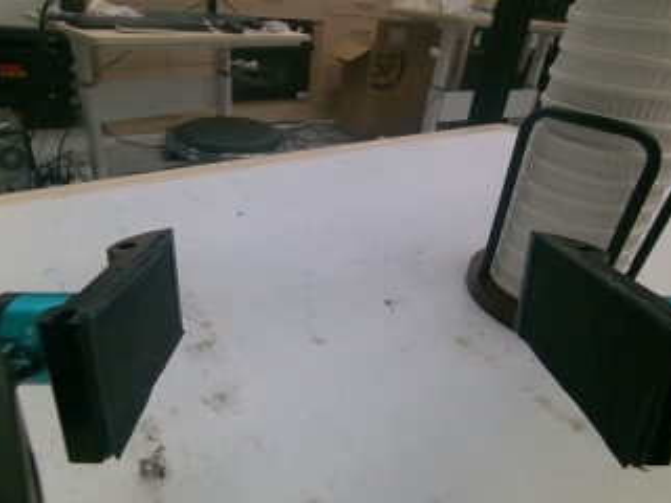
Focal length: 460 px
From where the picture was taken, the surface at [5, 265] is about 283 millimetres away.
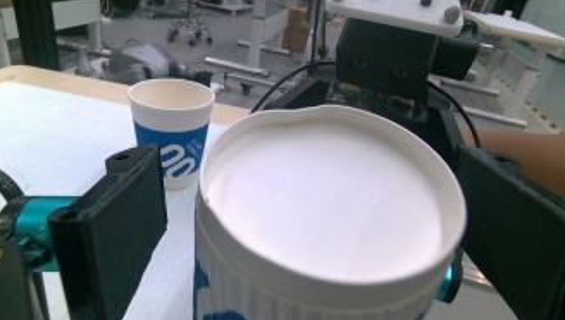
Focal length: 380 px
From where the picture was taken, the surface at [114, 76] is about 1859 millimetres away.
